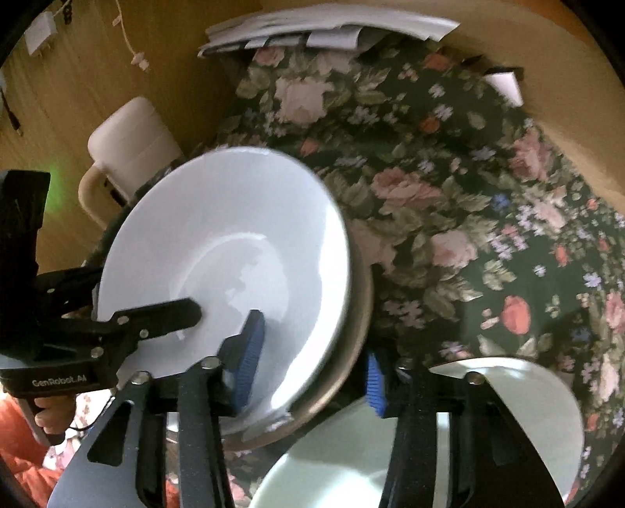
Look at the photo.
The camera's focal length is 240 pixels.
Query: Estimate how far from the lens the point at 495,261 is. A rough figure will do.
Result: Approximately 136 millimetres.
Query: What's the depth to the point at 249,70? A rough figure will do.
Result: Approximately 182 millimetres.
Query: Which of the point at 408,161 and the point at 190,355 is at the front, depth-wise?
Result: The point at 190,355.
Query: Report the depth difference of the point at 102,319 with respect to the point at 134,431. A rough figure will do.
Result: Approximately 60 millimetres.
